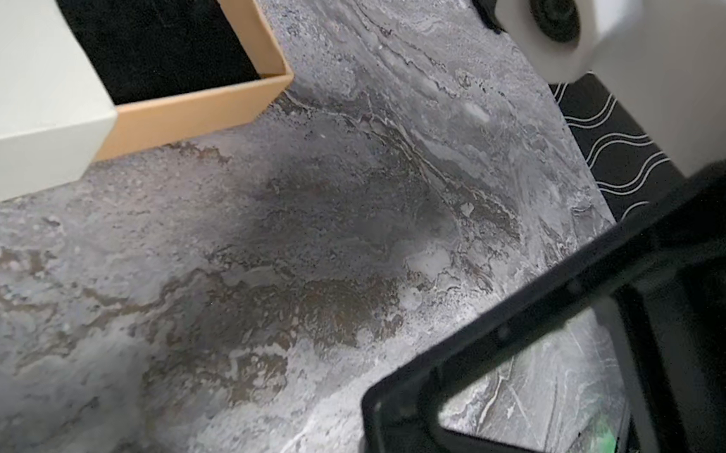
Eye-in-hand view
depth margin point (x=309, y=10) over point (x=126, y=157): 101 mm
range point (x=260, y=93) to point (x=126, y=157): 47 mm
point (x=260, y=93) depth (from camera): 164 mm
